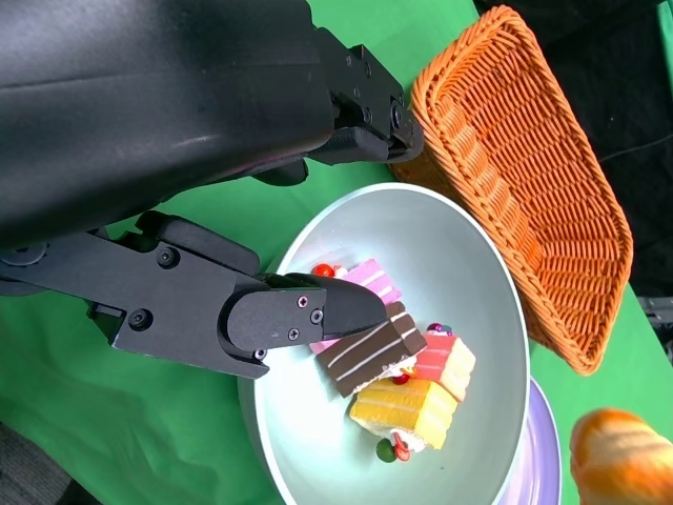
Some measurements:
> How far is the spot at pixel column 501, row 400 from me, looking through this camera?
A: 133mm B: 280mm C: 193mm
B
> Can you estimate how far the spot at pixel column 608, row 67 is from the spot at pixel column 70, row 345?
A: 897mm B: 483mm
A
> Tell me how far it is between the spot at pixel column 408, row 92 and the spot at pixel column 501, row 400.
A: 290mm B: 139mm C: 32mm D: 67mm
A
